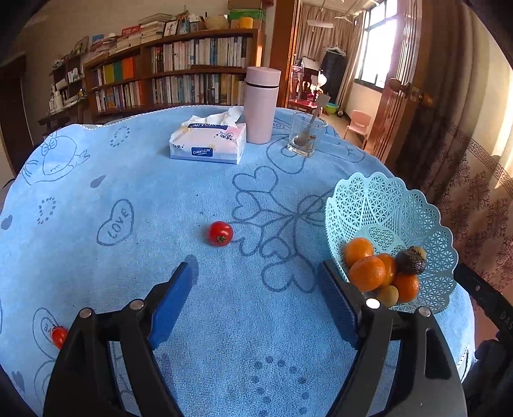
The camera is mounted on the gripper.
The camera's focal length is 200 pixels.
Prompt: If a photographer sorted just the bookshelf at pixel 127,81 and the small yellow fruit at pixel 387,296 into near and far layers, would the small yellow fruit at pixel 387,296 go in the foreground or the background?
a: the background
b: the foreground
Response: b

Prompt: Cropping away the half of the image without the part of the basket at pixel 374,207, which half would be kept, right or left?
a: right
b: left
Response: a

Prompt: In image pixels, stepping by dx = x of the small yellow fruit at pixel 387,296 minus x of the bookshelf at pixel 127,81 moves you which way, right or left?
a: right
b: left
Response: a

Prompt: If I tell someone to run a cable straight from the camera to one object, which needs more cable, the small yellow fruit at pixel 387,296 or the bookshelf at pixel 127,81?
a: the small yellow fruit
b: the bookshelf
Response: b

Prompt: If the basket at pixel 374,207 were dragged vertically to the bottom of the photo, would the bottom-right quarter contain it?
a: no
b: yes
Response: b

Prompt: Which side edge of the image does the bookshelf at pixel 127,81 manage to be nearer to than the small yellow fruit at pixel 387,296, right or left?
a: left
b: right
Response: a

